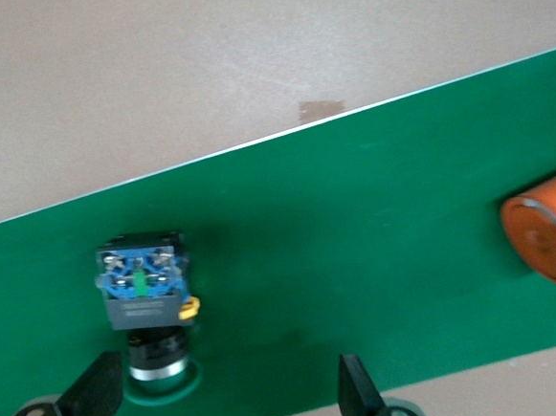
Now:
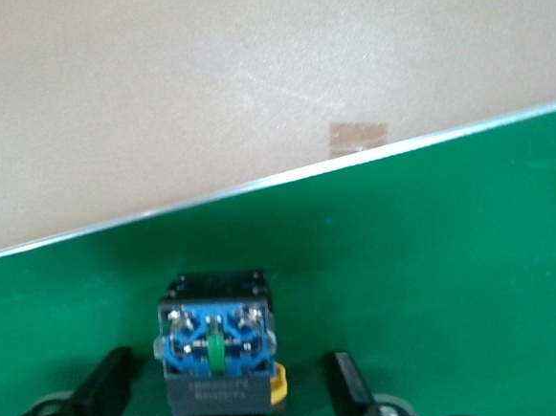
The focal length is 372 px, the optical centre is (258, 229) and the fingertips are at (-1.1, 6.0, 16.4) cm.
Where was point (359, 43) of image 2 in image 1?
[319, 37]
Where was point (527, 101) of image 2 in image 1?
[452, 79]
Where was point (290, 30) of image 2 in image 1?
[263, 28]
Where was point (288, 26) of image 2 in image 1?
[262, 25]
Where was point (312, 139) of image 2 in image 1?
[285, 115]
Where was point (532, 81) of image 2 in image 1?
[455, 63]
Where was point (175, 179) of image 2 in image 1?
[176, 152]
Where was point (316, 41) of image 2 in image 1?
[285, 36]
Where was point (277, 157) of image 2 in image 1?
[257, 131]
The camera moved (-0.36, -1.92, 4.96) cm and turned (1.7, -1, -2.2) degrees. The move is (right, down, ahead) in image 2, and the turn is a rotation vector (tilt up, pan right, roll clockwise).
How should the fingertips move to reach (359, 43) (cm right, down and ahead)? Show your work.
Same point in image 1: (319, 37)
Lens distortion: small
Corrected for the turn = (319, 37) rotated by (-1.7, 1, 2.2) degrees = (332, 53)
Parallax in x = 332 − 359 = -27 px
Pixels from centre = 332 − 258 = 74 px
Depth = (focal length × move right − pixels from centre × move ahead) ÷ parallax = (372 × (-0.36) − 74 × 4.96) ÷ (-27) = (-133.92 − 367.04) ÷ (-27) = -500.96 ÷ (-27) = 18.6 cm
Right of the camera = (x − centre x) × depth ÷ focal length = (359 − 258) × 18.6 ÷ 372 = 5.1 cm
Down from the camera = (y − centre y) × depth ÷ focal length = (43 − 229) × 18.6 ÷ 372 = -9.3 cm
From the fingertips = (right, down, depth) − fingertips = (5.1, -9.3, 18.6) − (-1.1, 6.0, 16.4) = (6.2, -15.3, 2.2) cm
Would the fingertips close on that exact spot? no
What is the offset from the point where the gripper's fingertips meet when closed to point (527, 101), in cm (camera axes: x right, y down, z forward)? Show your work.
Same point in image 1: (452, 79)
Lens distortion: small
Corrected for the turn = (452, 79) rotated by (-1.7, 1, 2.2) degrees = (464, 98)
Parallax in x = 464 − 527 = -63 px
Pixels from centre = 464 − 258 = 206 px
Depth = (focal length × move right − pixels from centre × move ahead) ÷ parallax = (372 × (-0.36) − 206 × 4.96) ÷ (-63) = (-133.92 − 1021.76) ÷ (-63) = -1155.68 ÷ (-63) = 18.3 cm
Right of the camera ≈ 13.5 cm
Down from the camera ≈ -6.4 cm
From the fingertips = (right, down, depth) − fingertips = (13.5, -6.4, 18.3) − (-1.1, 6.0, 16.4) = (14.6, -12.4, 1.9) cm
Would the fingertips close on that exact spot? no
